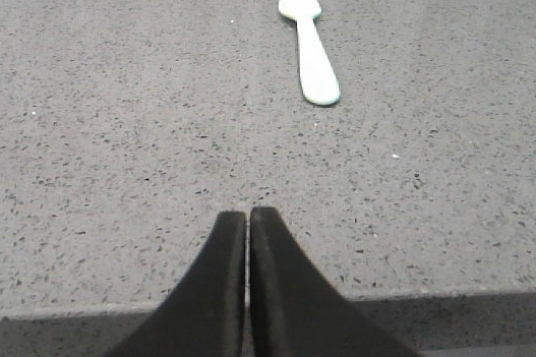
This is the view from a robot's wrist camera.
vertical gripper jog to the spoon in wrist frame - 0.009 m up
lateral correction for the spoon - 0.047 m to the right
the spoon offset from fingertips along pointing direction - 0.294 m
